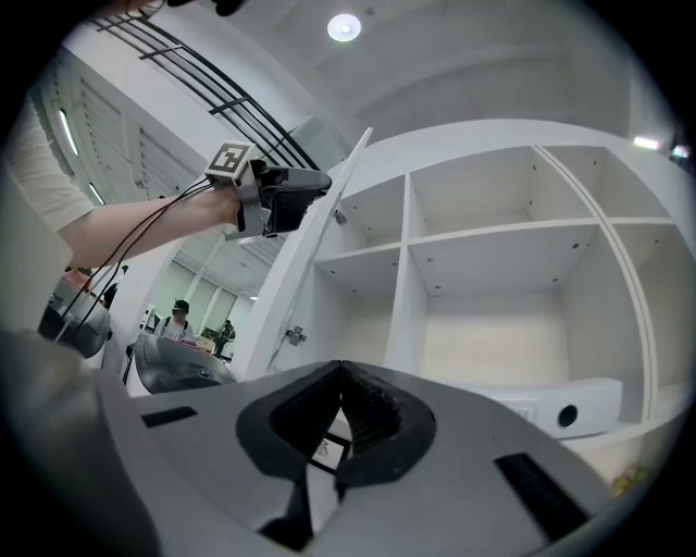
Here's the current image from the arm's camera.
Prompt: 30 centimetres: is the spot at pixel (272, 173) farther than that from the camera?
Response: No

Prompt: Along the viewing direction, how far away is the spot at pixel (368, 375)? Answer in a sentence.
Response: As far as I can tell, the spot at pixel (368, 375) is 8.1 centimetres from the camera.

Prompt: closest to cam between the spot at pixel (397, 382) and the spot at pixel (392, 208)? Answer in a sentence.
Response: Comparing the spot at pixel (397, 382) with the spot at pixel (392, 208), the nearer to the camera is the spot at pixel (397, 382).

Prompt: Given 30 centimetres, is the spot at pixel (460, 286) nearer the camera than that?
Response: No

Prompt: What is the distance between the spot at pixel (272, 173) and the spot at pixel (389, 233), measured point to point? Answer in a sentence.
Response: The spot at pixel (389, 233) lies at a distance from the spot at pixel (272, 173) of about 57.3 centimetres.

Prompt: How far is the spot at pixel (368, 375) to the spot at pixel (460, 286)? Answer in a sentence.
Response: Taking depth into account, the spot at pixel (368, 375) and the spot at pixel (460, 286) are 41.7 centimetres apart.

